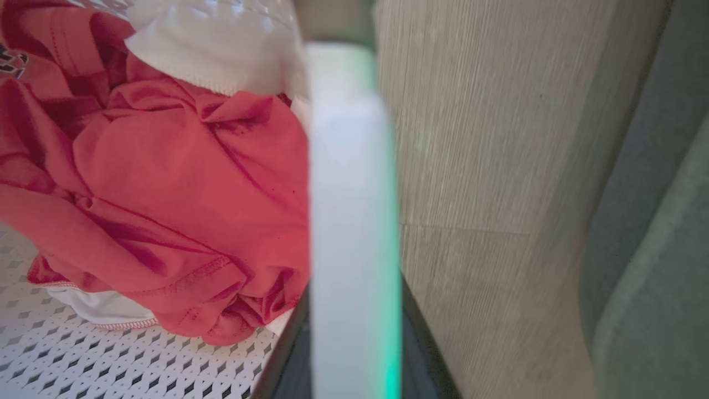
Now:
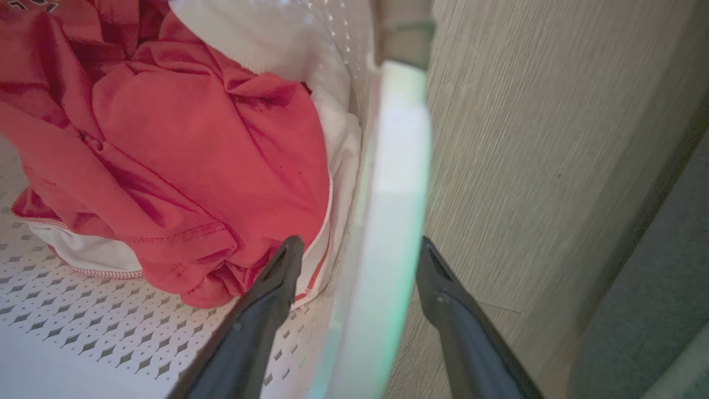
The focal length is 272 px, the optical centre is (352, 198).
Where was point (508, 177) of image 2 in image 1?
[491, 107]
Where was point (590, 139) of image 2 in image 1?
[564, 53]
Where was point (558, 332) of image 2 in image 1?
[570, 247]
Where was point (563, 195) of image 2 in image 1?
[548, 113]
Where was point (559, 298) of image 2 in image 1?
[564, 214]
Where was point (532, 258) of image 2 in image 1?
[529, 180]
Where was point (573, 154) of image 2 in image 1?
[550, 71]
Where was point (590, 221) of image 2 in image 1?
[580, 133]
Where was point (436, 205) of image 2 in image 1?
[430, 148]
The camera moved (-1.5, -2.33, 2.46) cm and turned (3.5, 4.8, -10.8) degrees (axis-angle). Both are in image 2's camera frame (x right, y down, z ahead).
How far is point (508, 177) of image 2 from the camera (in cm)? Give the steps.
Match in image 1: (491, 107)
Lens distortion: small
With the camera's turn undone = (491, 107) rotated by (-3.5, -4.8, 10.8) degrees = (474, 152)
Shift in x = 474 − 508 = -34 px
Pixels from centre = 474 − 352 = 122 px
Depth = (focal length × move right − pixels from centre × move ahead) ÷ shift = (272 × (-1.5) − 122 × 2.46) ÷ (-34) = (-408 − 300.12) ÷ (-34) = -708.12 ÷ (-34) = 20.8 cm
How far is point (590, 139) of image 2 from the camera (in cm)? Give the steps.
Match in image 1: (564, 53)
Lens distortion: small
With the camera's turn undone = (564, 53) rotated by (-3.5, -4.8, 10.8) degrees = (544, 118)
Shift in x = 544 − 590 = -46 px
Pixels from centre = 544 − 352 = 192 px
Depth = (focal length × move right − pixels from centre × move ahead) ÷ shift = (272 × (-1.5) − 192 × 2.46) ÷ (-46) = (-408 − 472.32) ÷ (-46) = -880.32 ÷ (-46) = 19.1 cm
